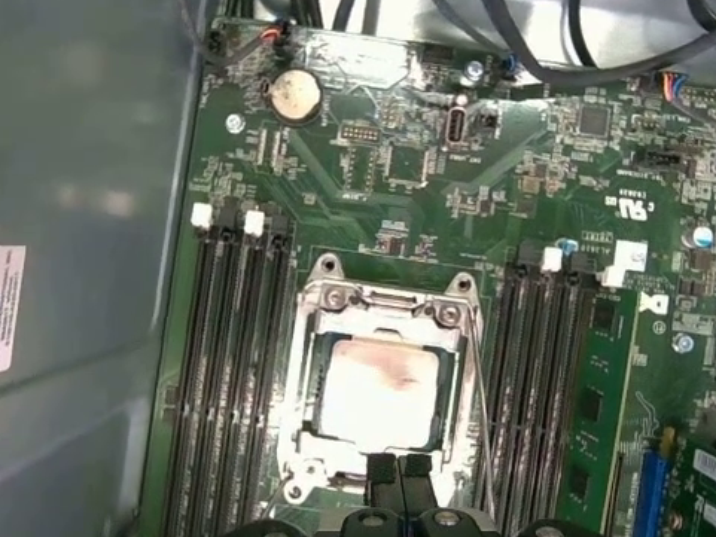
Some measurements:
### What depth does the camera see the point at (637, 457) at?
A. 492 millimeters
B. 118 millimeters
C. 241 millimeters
C

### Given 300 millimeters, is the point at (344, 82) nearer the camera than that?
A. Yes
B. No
A

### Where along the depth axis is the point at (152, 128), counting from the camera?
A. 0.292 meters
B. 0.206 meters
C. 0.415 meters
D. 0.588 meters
B

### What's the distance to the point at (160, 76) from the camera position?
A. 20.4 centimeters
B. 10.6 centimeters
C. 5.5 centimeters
A

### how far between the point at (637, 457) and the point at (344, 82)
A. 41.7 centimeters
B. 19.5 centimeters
B

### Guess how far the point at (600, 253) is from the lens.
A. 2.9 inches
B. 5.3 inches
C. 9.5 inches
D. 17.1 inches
C

